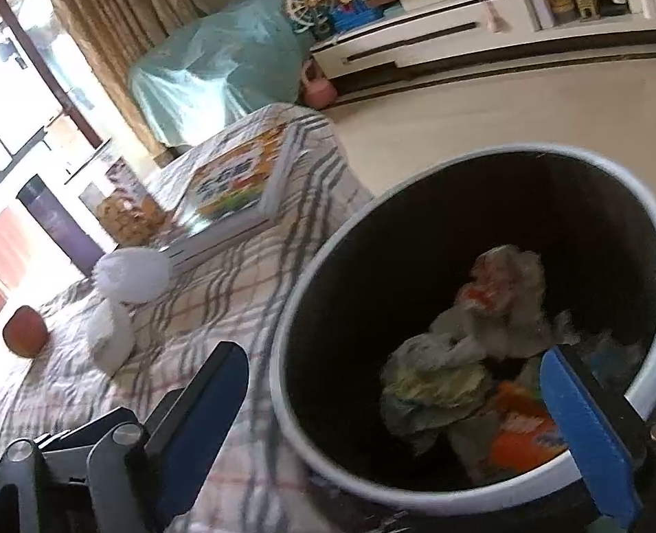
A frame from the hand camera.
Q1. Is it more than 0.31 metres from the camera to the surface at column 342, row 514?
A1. no

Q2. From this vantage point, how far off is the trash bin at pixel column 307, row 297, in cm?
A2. 24.6 centimetres

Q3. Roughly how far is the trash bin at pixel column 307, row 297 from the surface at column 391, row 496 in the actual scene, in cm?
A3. 13.5 centimetres

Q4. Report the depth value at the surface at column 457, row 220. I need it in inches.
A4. 10.2 inches

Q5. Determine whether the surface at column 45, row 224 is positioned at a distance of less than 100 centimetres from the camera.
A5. yes

